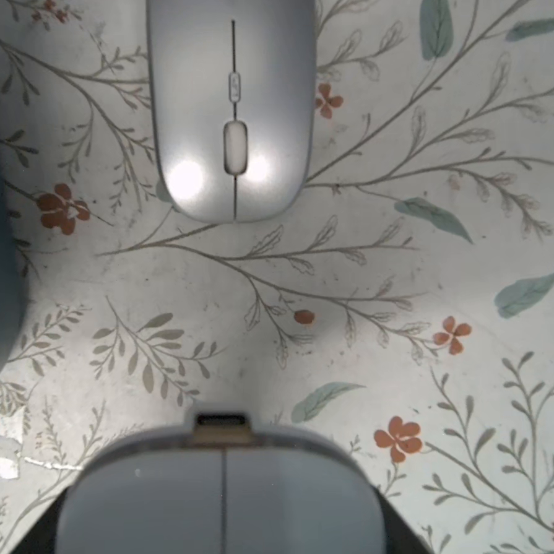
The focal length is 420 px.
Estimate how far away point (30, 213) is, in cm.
16.2
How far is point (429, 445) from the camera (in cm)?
17.7
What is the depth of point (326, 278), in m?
0.168
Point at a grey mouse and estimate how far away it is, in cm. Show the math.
Position in the image: (232, 38)
Edge pixels: (150, 65), (315, 62)
Apparent size = sqrt((315 - 150)**2 + (65 - 62)**2) = 165 px
Actual size ~ 5.5 cm
Depth = focal length * actual size / apparent size = 420 * 5.5 / 165 = 14.0 cm
